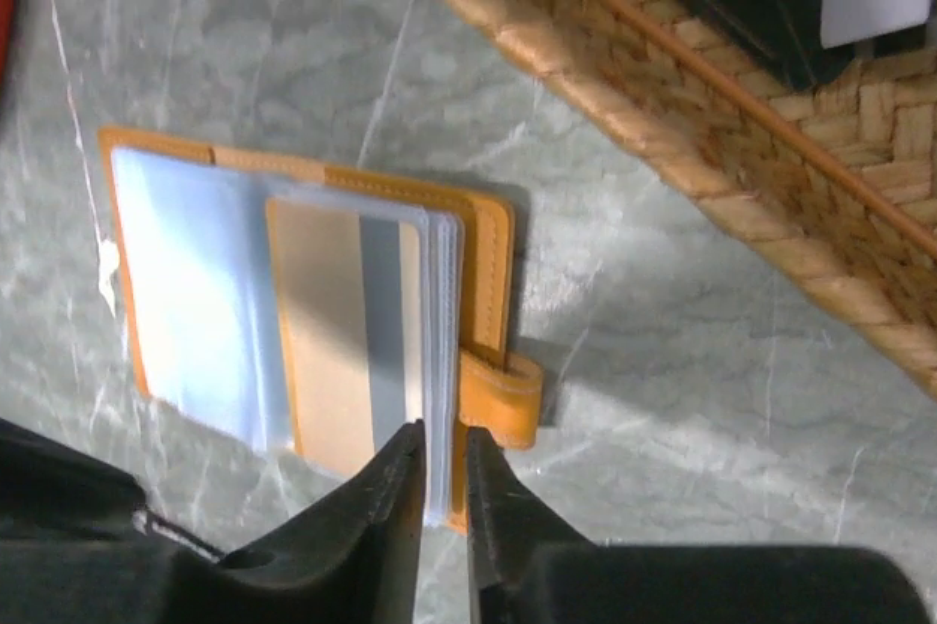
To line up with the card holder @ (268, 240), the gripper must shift left.
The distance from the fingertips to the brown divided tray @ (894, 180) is 102 millimeters.
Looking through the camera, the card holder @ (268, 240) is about 188 millimeters away.
